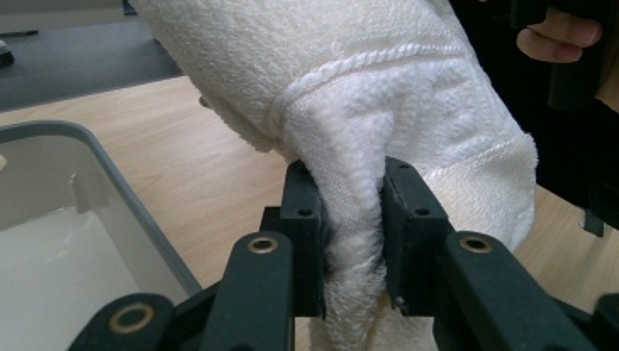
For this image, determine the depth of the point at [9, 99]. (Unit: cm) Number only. 132.0
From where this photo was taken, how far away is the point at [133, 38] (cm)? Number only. 188.0
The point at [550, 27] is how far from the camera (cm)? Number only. 19.8
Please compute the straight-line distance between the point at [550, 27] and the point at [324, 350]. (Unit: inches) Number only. 8.2
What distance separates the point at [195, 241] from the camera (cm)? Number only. 32.2
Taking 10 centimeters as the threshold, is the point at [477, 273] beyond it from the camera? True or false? False
